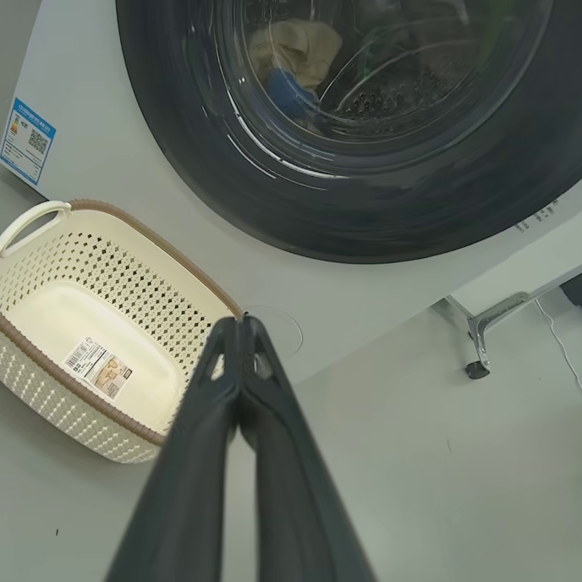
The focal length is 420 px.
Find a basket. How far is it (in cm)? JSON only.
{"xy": [105, 308], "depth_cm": 57.1}
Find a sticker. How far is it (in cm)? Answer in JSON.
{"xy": [30, 132], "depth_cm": 54.9}
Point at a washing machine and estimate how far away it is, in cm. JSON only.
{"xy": [349, 126], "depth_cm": 46.5}
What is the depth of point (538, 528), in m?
0.93
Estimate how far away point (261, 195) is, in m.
0.47
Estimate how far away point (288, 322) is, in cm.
60.3
